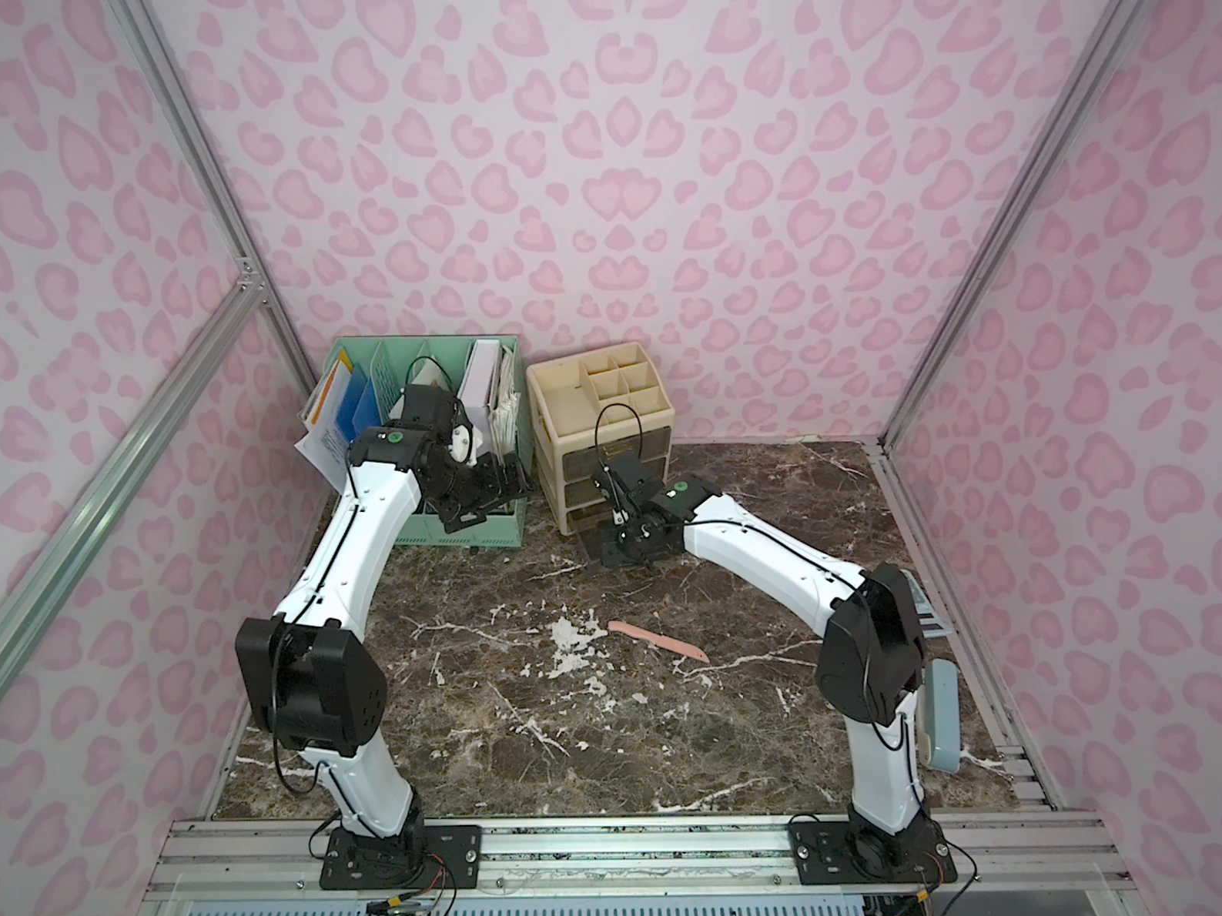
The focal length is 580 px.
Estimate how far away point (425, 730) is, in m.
0.86
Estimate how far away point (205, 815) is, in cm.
83.5
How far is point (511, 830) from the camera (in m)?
0.78
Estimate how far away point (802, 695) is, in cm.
89.0
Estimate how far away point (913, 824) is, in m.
0.64
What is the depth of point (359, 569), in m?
0.50
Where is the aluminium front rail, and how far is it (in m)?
(195, 859), 0.756 m
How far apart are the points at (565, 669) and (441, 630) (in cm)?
22.0
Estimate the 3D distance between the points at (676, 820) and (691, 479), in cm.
47.2
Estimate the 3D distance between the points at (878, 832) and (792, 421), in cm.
80.6
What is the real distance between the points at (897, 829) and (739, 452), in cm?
74.7
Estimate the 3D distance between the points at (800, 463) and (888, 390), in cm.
22.8
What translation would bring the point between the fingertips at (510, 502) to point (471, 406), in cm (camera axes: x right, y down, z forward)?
-7.6, -15.5, 10.0
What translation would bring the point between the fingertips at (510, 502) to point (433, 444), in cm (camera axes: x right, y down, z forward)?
-5.2, -6.6, -22.9
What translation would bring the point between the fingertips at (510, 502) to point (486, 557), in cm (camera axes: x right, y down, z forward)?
-7.1, 10.6, 21.0
